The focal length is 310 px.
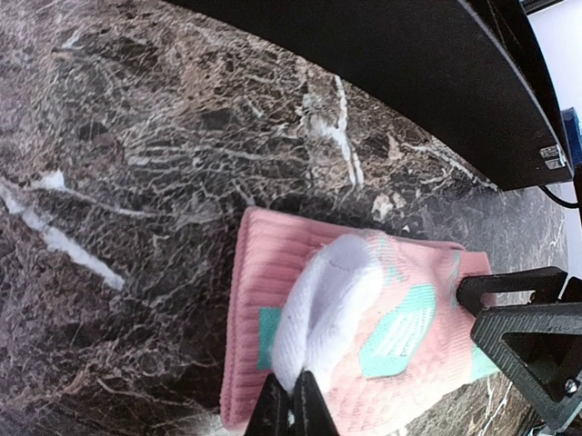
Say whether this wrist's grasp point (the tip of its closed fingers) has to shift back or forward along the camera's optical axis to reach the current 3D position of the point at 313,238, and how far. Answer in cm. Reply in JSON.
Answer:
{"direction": "forward", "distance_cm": 2.5}

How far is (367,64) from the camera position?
0.135 metres

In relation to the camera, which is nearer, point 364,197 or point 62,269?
point 62,269

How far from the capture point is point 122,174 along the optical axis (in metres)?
0.094

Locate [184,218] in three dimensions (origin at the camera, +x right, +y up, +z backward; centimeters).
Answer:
(-3.4, 0.0, -10.4)

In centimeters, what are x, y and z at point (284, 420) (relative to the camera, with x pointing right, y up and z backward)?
(0.0, -5.0, -6.7)

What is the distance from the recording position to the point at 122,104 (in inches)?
3.75

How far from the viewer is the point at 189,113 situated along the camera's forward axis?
0.355 feet

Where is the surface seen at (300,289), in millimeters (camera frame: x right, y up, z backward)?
(5, -22, -96)

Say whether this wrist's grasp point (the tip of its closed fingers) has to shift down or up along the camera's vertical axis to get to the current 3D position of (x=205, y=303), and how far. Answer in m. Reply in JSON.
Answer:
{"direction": "up", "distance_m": 0.022}

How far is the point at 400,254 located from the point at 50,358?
13.9cm

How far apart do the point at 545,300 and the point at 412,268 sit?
0.369 feet

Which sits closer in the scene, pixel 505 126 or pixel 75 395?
pixel 75 395

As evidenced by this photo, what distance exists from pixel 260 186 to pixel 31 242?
0.085 meters

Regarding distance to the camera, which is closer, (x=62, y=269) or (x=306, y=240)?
(x=62, y=269)

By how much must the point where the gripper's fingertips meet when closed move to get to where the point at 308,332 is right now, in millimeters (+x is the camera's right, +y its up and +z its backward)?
(6, 17, -1)

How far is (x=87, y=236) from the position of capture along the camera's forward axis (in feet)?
0.284

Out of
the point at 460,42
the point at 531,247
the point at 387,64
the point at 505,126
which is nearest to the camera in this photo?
the point at 460,42

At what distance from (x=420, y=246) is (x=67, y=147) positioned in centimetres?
16.0

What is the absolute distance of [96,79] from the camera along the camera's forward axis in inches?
3.57

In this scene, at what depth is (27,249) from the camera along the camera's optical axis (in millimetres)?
75

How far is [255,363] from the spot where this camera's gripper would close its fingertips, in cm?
1.3

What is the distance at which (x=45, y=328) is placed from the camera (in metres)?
0.075

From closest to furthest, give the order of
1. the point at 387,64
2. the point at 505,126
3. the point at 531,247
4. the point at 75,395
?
the point at 75,395 < the point at 387,64 < the point at 505,126 < the point at 531,247

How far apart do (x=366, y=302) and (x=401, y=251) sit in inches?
1.73

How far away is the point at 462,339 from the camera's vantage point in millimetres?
157

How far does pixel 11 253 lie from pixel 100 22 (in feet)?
0.300
